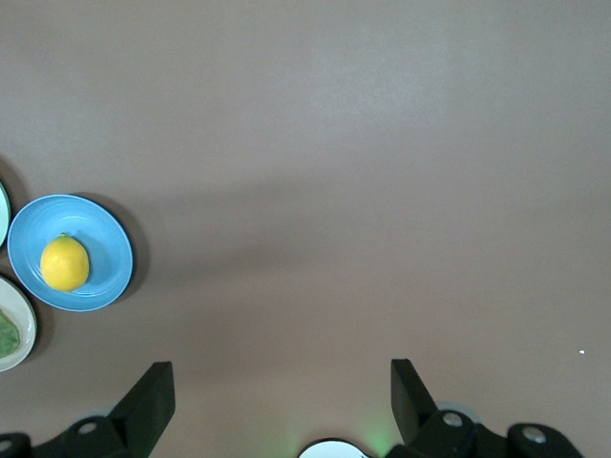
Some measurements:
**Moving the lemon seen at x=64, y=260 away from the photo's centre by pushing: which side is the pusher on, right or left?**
right

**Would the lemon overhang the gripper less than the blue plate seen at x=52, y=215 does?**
yes

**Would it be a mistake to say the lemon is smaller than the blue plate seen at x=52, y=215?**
no

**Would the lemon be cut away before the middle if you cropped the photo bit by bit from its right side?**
no

